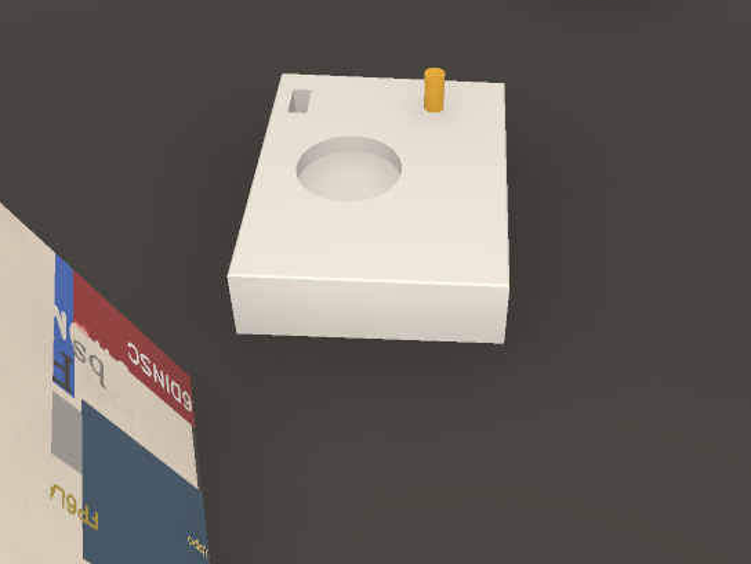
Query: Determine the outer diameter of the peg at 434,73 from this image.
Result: Approximately 0.006 m.
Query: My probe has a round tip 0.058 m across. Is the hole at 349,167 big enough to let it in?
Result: No.
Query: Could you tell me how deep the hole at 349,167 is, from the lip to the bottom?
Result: Approximately 0.006 m.
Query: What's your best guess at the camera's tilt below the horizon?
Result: Approximately 45 degrees.
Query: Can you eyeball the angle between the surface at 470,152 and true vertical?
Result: Approximately 90 degrees.
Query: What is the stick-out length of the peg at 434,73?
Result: Approximately 0.013 m.
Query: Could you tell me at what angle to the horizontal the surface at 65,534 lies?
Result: Approximately 66 degrees.
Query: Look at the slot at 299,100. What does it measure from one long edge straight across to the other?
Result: Approximately 0.006 m.
